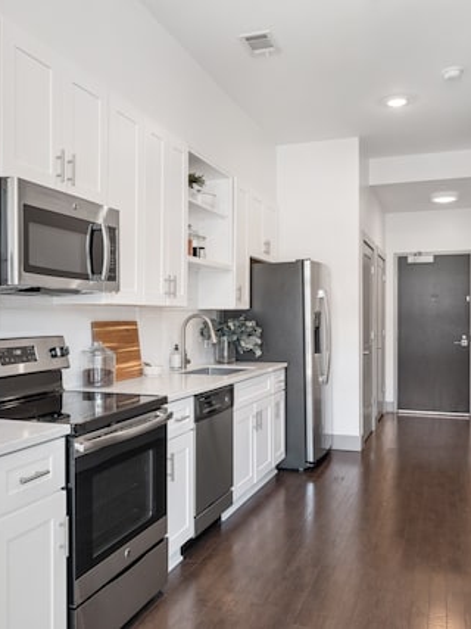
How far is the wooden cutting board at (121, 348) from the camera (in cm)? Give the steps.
Edges: (117, 320), (117, 381)
Actual size ≈ 35.7 cm
Apparent size = 381 − 320 = 61 px
Focal length ≈ 580 px
Distance from the camera = focal length × actual size / apparent size = 580 × 35.7 / 61 = 339.4 cm
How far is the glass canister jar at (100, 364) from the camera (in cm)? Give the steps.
Edges: (98, 341), (98, 387)
Actual size ≈ 24.0 cm
Apparent size = 387 − 341 = 46 px
Distance from the camera = focal length × actual size / apparent size = 580 × 24.0 / 46 = 302.6 cm
